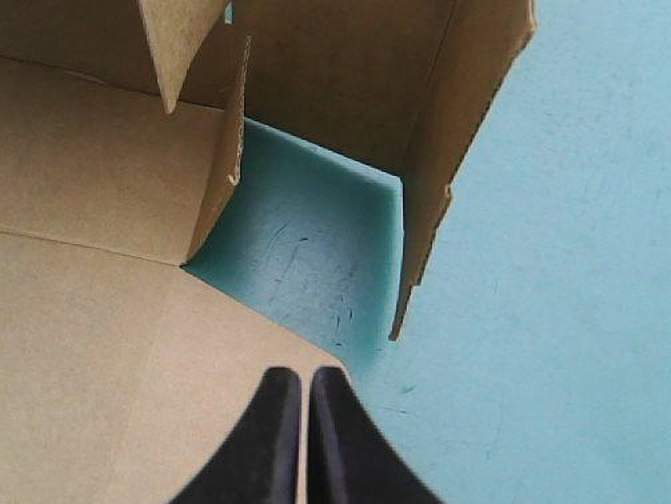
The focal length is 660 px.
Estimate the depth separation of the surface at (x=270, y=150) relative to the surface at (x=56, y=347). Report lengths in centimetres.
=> 5.5 centimetres
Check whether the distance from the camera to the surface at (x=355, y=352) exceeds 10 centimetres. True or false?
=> true
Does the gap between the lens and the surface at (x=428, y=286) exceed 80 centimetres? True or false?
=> false
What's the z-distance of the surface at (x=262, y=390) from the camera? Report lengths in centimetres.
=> 10.7 centimetres
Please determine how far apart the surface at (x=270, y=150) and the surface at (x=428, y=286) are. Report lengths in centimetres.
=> 11.4 centimetres
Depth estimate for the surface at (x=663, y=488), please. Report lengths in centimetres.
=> 31.9 centimetres
